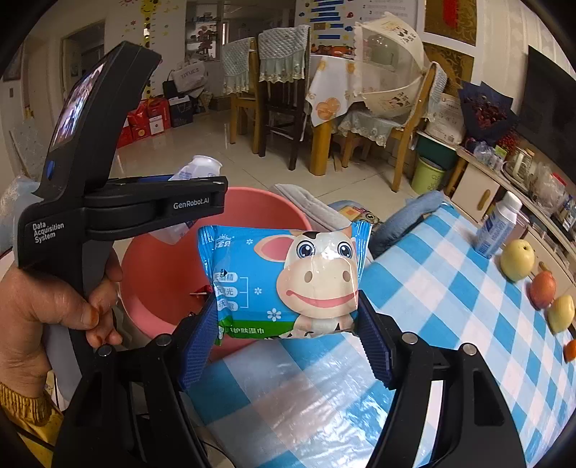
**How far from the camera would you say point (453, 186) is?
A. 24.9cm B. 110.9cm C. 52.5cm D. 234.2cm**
B

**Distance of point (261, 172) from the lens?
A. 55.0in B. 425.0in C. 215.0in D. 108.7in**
A

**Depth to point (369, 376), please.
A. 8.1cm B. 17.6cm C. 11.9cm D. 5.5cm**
B

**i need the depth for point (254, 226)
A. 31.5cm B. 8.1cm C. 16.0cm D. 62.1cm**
A

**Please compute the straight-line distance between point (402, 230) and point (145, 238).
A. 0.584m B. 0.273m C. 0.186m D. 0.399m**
D

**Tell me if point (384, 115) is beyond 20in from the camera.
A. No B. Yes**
B

